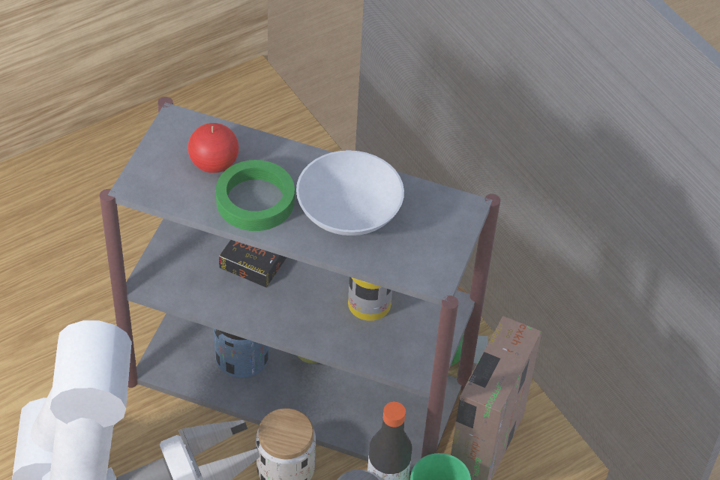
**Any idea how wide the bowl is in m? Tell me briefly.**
About 0.14m, judging by the image.

